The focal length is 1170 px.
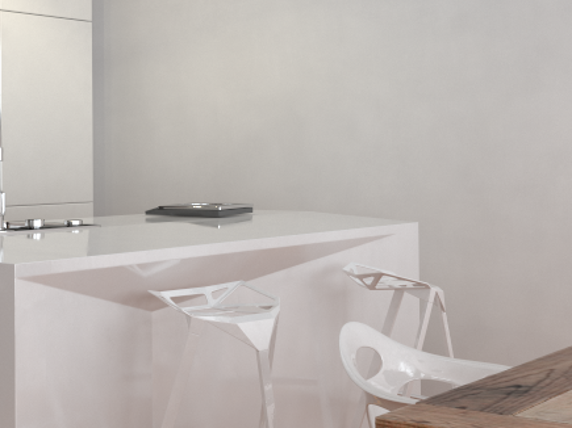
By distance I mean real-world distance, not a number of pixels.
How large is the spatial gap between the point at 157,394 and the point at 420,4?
2.37m

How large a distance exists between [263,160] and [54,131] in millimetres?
1026

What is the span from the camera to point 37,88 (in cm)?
548

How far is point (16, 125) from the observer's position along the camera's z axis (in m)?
5.37

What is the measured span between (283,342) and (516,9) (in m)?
1.83

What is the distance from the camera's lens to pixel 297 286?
13.0 feet

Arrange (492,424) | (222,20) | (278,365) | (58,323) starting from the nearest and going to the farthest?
(492,424), (58,323), (278,365), (222,20)

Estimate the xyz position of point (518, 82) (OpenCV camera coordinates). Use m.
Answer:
(0.94, -0.54, 4.86)

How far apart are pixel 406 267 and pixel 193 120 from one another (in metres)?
1.70

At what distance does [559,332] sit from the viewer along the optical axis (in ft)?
15.8

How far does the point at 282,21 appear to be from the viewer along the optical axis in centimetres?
547

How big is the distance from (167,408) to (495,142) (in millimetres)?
2288

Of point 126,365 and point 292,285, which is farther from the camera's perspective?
point 292,285

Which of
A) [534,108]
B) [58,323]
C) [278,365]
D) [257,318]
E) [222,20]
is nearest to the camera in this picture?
[58,323]

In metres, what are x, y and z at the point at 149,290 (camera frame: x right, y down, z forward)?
(-0.38, 0.21, 3.20)

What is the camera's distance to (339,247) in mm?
4135

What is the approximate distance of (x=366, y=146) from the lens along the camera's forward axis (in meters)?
5.26

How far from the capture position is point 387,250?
14.4 feet

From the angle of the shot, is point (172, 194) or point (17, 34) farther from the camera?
point (172, 194)

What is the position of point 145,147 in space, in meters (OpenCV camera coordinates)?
(-0.72, -0.34, 5.96)

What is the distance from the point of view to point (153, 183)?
594 centimetres

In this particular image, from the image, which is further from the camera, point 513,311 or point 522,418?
point 513,311

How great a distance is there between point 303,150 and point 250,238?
71.1 inches
